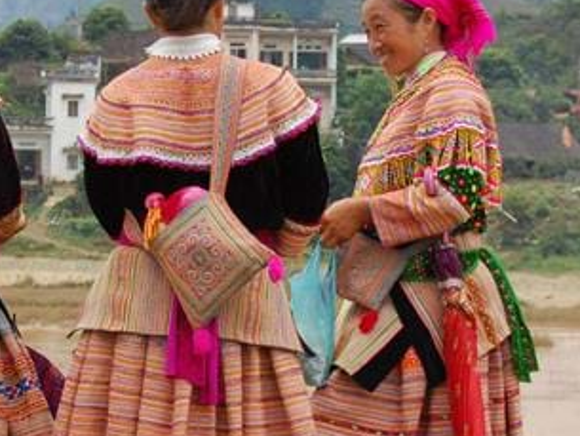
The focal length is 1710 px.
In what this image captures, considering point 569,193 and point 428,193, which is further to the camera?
point 569,193

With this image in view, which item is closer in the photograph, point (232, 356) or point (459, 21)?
point (232, 356)

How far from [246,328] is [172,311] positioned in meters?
0.21

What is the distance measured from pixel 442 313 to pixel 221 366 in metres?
1.03

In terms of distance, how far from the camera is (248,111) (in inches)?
192

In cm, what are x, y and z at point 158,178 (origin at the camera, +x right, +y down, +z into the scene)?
(-38, -11, 488)

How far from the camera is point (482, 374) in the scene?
18.2ft

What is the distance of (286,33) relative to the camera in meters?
50.8

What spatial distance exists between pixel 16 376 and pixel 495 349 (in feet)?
5.29

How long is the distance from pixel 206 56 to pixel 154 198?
448 millimetres

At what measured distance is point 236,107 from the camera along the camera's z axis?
486cm

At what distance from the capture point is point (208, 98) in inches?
192

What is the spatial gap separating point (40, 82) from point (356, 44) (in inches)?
584

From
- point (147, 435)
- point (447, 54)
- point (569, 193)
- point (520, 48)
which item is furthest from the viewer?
point (520, 48)

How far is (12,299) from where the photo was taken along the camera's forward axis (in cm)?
3415

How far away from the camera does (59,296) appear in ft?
115

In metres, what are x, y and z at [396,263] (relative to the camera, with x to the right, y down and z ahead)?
(0.34, 0.15, 5.56)

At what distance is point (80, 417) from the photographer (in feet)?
15.9

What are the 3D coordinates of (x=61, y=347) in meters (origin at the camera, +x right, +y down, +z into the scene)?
(-3.46, 1.96, 25.83)

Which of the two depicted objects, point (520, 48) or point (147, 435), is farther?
point (520, 48)

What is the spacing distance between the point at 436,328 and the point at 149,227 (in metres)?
1.20

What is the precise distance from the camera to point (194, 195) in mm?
4773

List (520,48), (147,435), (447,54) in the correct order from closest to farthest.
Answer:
(147,435), (447,54), (520,48)
